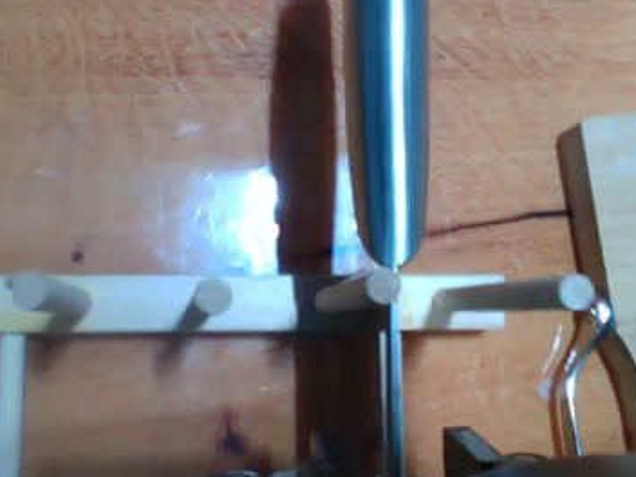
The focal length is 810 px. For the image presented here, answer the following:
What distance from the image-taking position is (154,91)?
30.2cm

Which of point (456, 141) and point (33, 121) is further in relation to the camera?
point (456, 141)

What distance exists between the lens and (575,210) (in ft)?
1.036

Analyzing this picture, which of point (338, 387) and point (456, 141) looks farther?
point (456, 141)

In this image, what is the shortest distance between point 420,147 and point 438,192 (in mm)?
107

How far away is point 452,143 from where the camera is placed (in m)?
0.318

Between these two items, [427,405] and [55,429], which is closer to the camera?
[55,429]

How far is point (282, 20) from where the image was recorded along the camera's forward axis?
31.4cm

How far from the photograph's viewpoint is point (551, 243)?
0.318m

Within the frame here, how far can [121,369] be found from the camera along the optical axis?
286 millimetres

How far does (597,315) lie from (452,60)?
0.110 metres

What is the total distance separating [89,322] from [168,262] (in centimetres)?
3.8

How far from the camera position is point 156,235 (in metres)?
0.295

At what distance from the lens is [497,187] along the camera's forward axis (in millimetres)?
318

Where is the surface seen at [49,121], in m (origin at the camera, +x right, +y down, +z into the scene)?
(-0.098, -0.043, 0.294)

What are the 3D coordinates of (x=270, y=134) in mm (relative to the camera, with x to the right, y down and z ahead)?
(-18, -39, 307)

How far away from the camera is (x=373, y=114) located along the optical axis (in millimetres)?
209

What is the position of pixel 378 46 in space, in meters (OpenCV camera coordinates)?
(0.015, -0.048, 0.208)

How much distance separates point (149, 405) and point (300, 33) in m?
0.150

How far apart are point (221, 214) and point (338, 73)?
2.78 inches

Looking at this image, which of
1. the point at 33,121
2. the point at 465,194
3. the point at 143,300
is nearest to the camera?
the point at 143,300

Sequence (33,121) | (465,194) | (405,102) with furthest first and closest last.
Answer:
(465,194) > (33,121) > (405,102)
